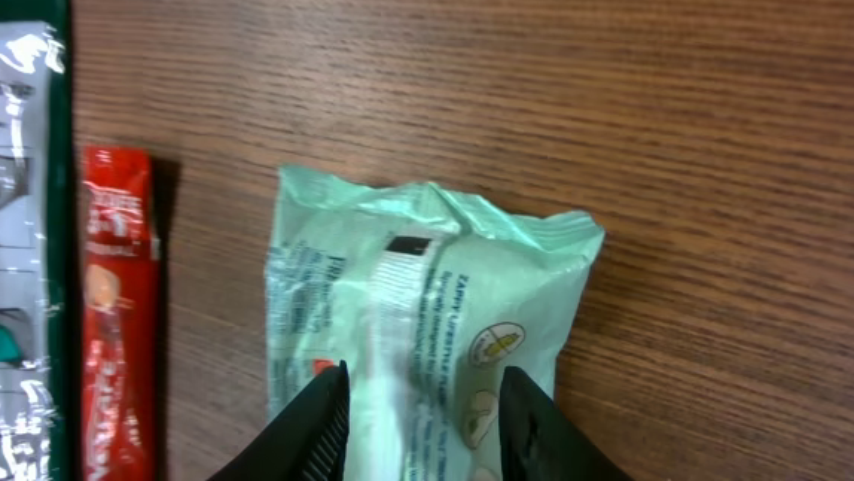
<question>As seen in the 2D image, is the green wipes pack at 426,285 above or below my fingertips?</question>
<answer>above</answer>
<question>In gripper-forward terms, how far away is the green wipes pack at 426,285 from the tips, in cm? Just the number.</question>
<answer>1.1</answer>
